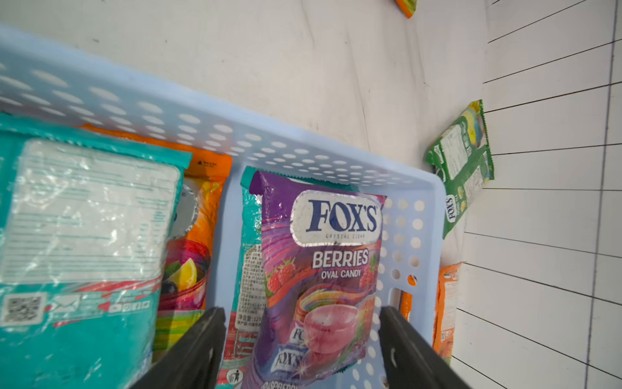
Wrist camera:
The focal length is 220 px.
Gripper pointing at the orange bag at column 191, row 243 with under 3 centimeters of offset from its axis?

no

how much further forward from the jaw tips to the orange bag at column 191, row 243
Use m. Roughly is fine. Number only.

0.05

